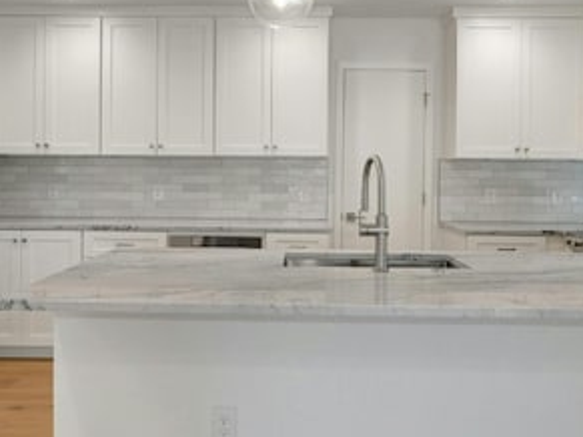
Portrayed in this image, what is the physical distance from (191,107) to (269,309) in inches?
117

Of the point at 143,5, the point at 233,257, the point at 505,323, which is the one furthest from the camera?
the point at 143,5

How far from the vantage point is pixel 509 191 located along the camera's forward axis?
493 cm

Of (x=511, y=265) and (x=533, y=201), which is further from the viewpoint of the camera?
(x=533, y=201)

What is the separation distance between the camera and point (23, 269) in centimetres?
433

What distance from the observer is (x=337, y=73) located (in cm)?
494

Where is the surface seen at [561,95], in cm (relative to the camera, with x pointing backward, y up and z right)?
(-450, 86, 187)

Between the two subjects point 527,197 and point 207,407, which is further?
point 527,197

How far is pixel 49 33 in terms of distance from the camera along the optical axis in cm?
454

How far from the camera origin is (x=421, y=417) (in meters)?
2.19

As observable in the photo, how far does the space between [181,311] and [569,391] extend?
50.3 inches

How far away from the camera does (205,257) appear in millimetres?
2648

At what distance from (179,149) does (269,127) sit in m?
0.66

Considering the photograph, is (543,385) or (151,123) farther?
(151,123)

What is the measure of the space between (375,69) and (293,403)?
131 inches

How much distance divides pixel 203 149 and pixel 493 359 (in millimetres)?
2894

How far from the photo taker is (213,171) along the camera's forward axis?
4.91m

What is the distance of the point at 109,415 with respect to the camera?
7.23ft

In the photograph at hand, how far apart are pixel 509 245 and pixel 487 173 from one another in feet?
2.65

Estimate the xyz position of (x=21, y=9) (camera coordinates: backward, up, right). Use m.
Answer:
(-4.52, 1.48, -1.91)

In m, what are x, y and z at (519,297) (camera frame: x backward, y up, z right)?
(-1.92, -0.22, 0.66)

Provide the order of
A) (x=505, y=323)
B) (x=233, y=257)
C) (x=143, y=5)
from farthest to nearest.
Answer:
(x=143, y=5), (x=233, y=257), (x=505, y=323)

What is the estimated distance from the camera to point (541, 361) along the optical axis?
2.17 m
